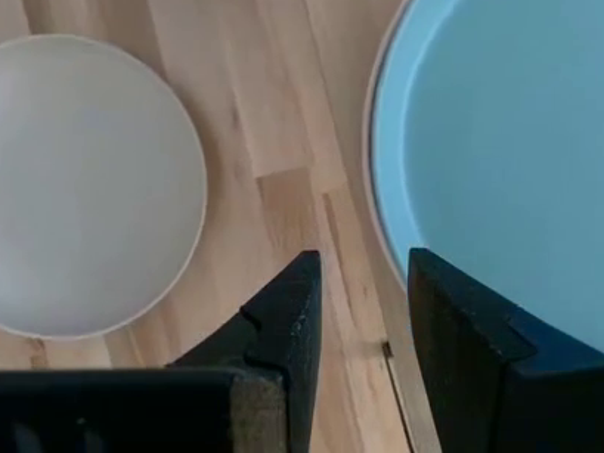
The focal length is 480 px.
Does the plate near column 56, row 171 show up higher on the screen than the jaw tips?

Yes.

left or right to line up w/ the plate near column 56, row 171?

Left.

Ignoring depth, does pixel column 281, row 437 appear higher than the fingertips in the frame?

No.

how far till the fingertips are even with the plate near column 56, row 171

22.0 centimetres.

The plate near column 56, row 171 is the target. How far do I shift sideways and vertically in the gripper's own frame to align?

Left: 19.7 centimetres, down: 5.0 centimetres.

